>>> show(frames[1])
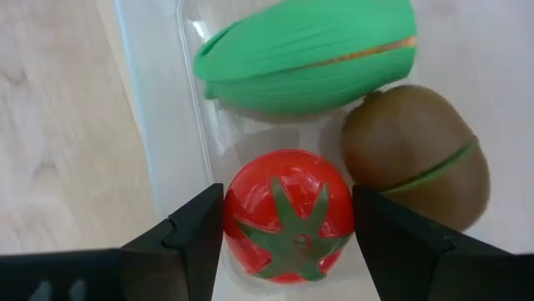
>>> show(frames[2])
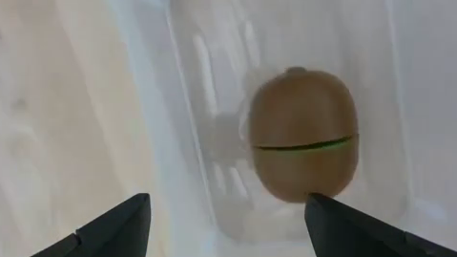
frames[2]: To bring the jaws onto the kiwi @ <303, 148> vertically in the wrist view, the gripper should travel 0.01 metres up.
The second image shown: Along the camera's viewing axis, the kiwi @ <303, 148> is 0.14 metres out.
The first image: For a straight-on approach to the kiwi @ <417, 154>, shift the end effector 0.04 metres to the right and 0.02 metres up.
